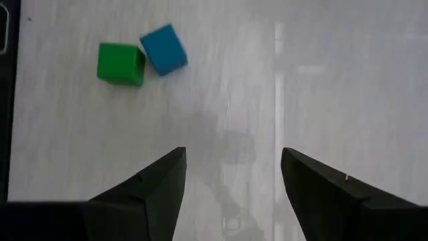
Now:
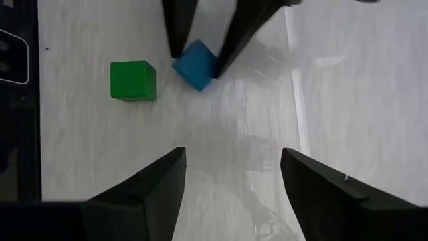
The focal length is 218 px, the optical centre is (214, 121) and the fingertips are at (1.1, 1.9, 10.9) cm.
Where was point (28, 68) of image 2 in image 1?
[6, 36]
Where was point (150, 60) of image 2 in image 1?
[139, 45]
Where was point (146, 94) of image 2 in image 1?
[133, 78]
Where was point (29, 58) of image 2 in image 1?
[8, 25]
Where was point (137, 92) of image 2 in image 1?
[125, 75]
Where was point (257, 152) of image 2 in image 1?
[233, 146]
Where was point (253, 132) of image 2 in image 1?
[232, 126]
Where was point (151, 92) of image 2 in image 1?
[138, 78]
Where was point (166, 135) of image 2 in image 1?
[148, 122]
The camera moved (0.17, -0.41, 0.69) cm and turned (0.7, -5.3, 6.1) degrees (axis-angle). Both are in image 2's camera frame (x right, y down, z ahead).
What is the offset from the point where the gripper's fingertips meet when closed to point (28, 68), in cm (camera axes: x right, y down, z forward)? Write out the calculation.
Same point in image 1: (6, 36)
Lens distortion: small
Without the rotation = (6, 36) rotated by (-0.7, 5.3, -6.1) degrees = (35, 65)
Parallax in x = 35 - 28 = 7 px, too small to triangulate
Depth ~ 19.9 cm
Right of the camera ~ -17.2 cm
Down from the camera ~ -4.9 cm
Offset = (right, down, depth) - fingertips = (-17.2, -4.9, 19.9) - (1.1, 1.9, 10.9) = (-18.3, -6.8, 9.0) cm
Would closing now pinch that exact spot? no
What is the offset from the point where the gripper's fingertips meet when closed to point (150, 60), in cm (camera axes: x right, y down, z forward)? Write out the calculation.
Same point in image 1: (139, 45)
Lens distortion: small
Without the rotation = (139, 45) rotated by (-0.7, 5.3, -6.1) degrees = (154, 57)
Parallax in x = 154 - 150 = 4 px, too small to triangulate
Depth ~ 20.8 cm
Right of the camera = (x - centre x) * depth / focal length = (150 - 214) * 20.8 / 218 = -6.1 cm
Down from the camera = (y - centre y) * depth / focal length = (60 - 121) * 20.8 / 218 = -5.8 cm
Offset = (right, down, depth) - fingertips = (-6.1, -5.8, 20.8) - (1.1, 1.9, 10.9) = (-7.2, -7.7, 9.9) cm
Would closing now pinch that exact spot? no
